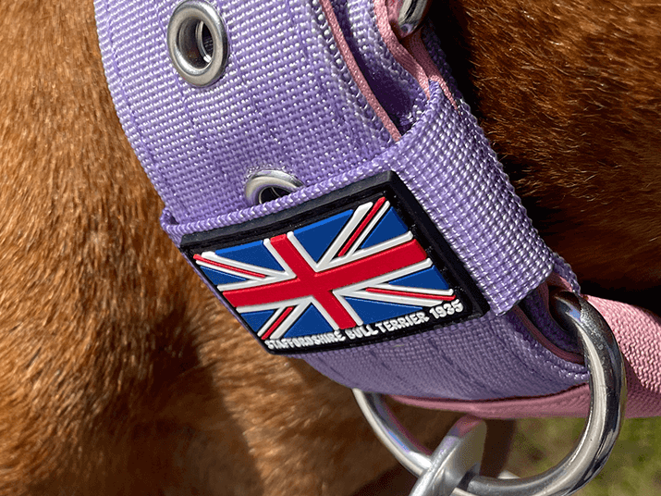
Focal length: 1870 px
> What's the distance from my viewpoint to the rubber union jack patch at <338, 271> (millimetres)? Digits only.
320
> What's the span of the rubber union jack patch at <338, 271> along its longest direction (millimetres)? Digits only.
45
